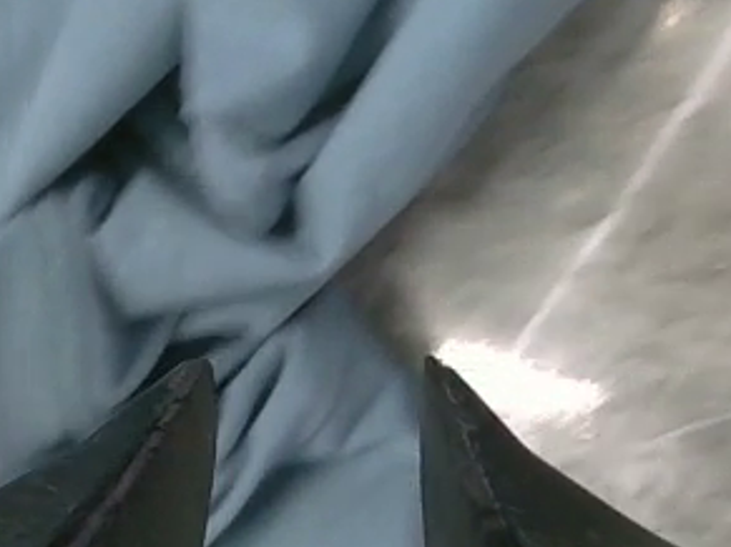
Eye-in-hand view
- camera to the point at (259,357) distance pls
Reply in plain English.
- About 9.1 in from the camera.
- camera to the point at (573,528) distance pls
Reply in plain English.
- About 3.4 in from the camera.
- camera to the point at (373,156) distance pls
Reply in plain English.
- About 7.8 in from the camera.
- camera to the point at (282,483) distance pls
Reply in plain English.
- About 9.7 in from the camera.
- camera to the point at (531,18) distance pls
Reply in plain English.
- About 7.6 in from the camera.
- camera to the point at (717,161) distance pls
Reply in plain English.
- About 8.5 in from the camera.
